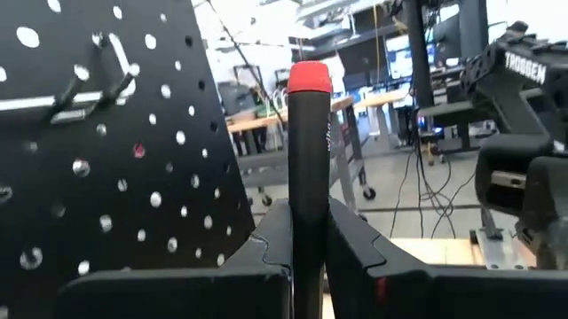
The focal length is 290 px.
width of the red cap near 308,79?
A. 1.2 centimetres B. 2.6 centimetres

A

